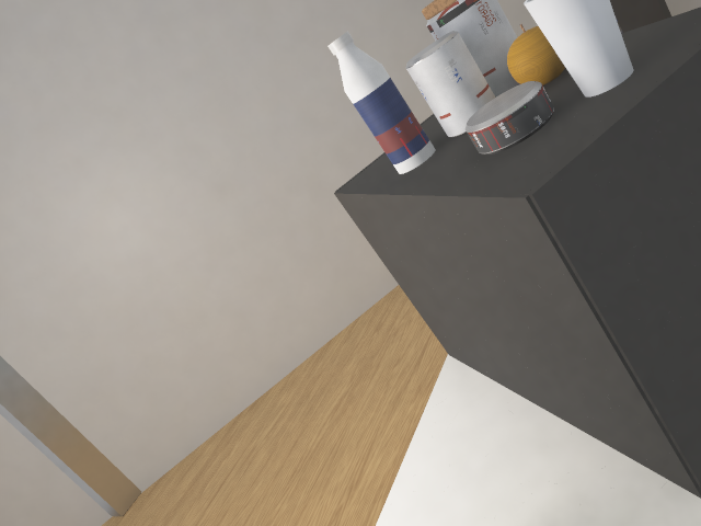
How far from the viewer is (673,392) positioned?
1.639 feet

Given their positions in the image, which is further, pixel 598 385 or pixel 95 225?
pixel 95 225

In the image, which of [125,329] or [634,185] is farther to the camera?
[125,329]

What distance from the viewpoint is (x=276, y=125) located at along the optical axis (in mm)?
2708

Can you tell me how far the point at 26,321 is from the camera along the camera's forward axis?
2549 mm

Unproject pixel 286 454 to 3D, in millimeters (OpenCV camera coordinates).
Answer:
(-262, 782, 2292)

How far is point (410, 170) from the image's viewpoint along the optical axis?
71.7cm

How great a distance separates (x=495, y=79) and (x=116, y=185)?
223.3 centimetres

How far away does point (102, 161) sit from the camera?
252.5 centimetres

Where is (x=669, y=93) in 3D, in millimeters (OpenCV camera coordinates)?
(260, -138, 457)

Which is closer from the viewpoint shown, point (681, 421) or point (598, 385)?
point (681, 421)

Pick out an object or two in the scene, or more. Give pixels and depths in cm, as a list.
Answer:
- bottle (381, 106): 68.5 cm
- can (509, 118): 53.2 cm

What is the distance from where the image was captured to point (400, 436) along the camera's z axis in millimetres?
1936

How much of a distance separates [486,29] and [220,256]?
2214 mm

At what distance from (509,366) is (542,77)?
369mm

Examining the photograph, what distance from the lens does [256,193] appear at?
273.6 centimetres

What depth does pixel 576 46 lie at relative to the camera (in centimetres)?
50.1

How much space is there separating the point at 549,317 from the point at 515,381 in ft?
0.873
